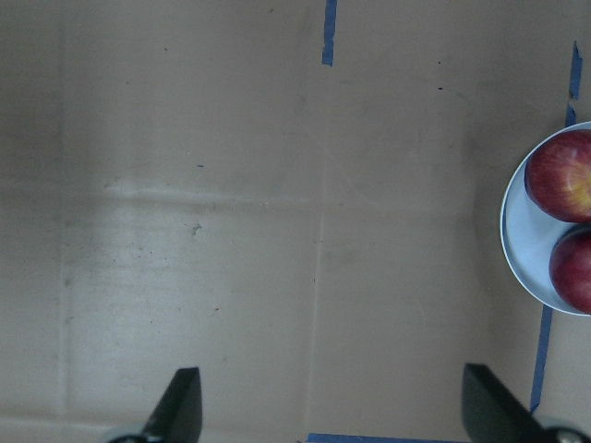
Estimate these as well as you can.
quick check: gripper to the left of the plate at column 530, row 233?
Yes
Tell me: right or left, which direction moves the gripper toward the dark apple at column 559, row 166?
Right
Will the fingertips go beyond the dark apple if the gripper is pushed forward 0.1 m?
No
